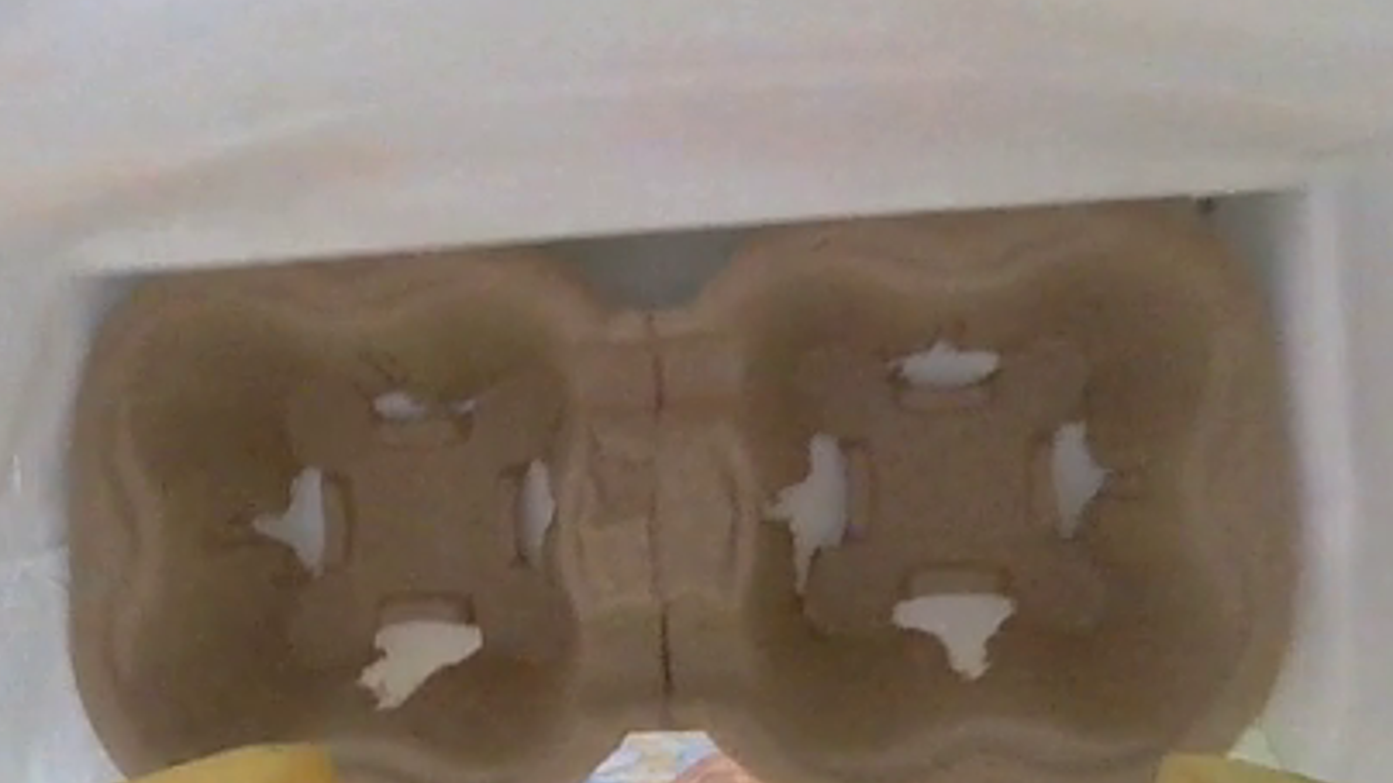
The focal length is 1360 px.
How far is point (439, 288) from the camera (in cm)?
23.9
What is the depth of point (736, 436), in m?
0.234
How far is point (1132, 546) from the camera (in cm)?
24.8
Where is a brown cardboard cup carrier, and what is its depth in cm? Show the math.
Location: (670, 522)
Edges: (71, 580), (1299, 495)
Size in the image = √((1299 − 71)² + (580 − 495)²) = 1231 px
Physical size ≈ 21.4 cm
Depth = focal length × physical size ÷ size in the image = 1360 × 21.4 ÷ 1231 = 23.6 cm
